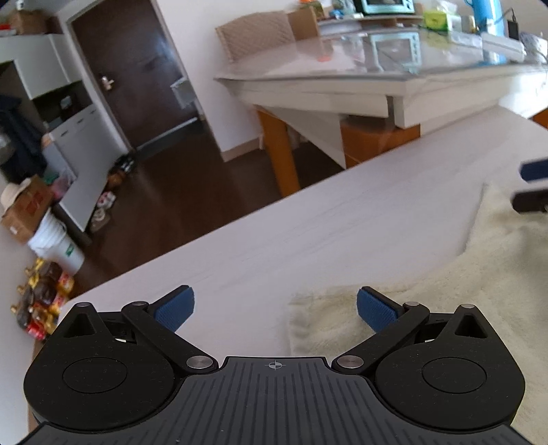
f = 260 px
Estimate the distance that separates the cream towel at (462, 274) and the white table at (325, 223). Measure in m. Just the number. 0.129
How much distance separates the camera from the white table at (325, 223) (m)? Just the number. 0.230
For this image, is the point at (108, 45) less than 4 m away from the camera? Yep.
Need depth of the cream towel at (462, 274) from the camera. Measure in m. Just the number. 0.149
